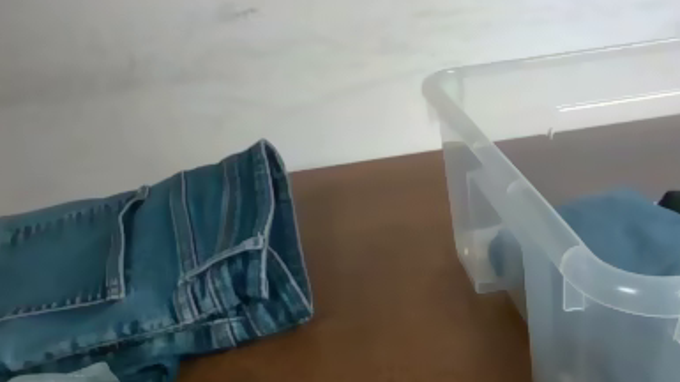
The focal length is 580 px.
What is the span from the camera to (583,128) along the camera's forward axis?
0.434 meters

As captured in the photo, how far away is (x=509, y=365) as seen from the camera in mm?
336

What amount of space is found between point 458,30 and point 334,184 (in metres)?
0.208

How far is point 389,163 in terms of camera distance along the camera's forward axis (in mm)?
634

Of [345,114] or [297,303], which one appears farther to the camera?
[345,114]

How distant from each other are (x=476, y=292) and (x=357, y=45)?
315 mm

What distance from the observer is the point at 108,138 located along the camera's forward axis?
2.055 ft

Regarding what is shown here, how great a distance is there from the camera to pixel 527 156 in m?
0.439

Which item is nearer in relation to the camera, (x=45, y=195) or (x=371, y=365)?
(x=371, y=365)

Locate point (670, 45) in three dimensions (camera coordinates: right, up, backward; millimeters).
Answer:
(233, 103, -404)

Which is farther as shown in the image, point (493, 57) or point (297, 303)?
point (493, 57)

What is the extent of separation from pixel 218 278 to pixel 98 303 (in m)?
0.085

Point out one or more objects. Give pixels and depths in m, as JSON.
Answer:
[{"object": "container", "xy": [668, 290], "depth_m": 0.175}]

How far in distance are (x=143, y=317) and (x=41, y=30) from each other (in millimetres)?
357

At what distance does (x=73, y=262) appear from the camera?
44.7cm

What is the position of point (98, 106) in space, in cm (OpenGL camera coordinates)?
(-25.3, 8.7, -61.1)

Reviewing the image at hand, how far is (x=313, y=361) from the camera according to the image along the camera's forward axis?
36.2 cm

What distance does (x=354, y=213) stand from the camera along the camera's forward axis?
54.0 cm
